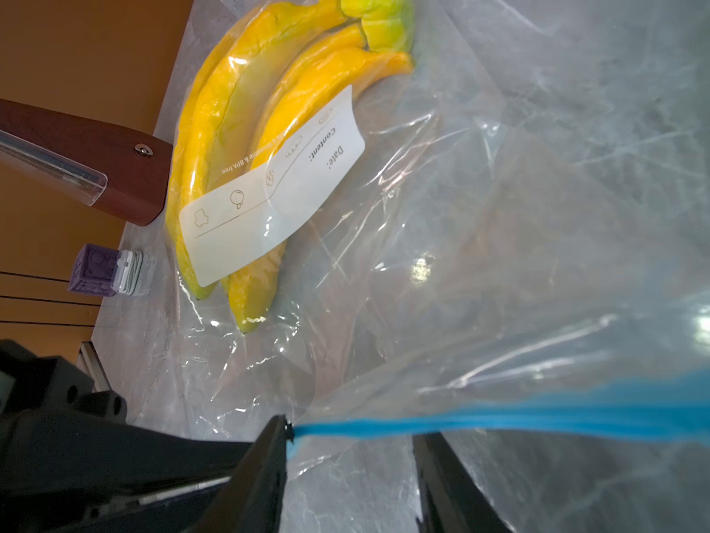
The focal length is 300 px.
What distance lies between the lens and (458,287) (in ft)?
0.446

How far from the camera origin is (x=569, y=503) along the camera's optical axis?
0.329 ft

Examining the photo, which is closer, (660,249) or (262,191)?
(660,249)

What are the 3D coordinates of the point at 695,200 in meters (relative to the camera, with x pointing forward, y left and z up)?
(0.095, -0.107, 0.019)

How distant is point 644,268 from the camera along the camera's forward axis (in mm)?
99

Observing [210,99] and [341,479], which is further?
[210,99]

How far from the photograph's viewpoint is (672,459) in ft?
0.290

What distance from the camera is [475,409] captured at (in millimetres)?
121

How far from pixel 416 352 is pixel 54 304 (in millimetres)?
669

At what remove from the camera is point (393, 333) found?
0.499 ft

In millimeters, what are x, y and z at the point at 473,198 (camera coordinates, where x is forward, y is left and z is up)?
(140, -55, 30)

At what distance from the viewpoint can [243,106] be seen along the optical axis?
0.191m

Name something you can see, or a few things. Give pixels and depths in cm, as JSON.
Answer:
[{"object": "zip-top bag", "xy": [487, 230], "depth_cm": 13.3}]

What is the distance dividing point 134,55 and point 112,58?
36mm

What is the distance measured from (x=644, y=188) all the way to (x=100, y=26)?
74.6 cm

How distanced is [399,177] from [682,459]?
0.473ft

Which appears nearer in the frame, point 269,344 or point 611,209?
point 611,209

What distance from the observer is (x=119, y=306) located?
0.456 meters
